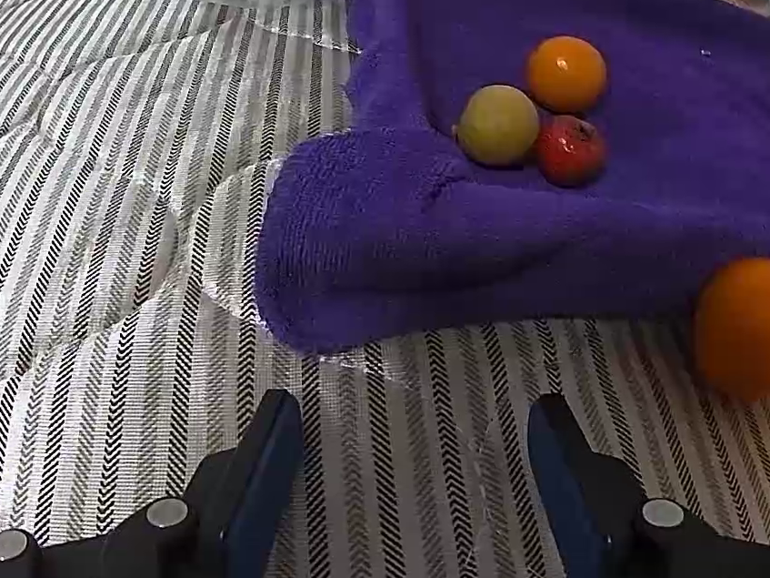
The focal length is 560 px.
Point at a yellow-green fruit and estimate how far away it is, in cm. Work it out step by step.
Pixel: (496, 130)
Edges: (464, 110), (533, 143)
Size in the image = sqrt((533 - 464)**2 + (143 - 110)**2) = 76 px
Real size ~ 2.4 cm
Distance from the camera = focal length * real size / size in the image = 560 * 2.4 / 76 = 17.7 cm
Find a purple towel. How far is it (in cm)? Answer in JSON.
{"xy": [385, 233], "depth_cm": 11.7}
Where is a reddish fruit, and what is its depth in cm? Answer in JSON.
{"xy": [572, 147], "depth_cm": 17.0}
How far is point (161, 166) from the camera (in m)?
0.168
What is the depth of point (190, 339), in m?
0.130
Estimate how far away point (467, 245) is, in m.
0.122
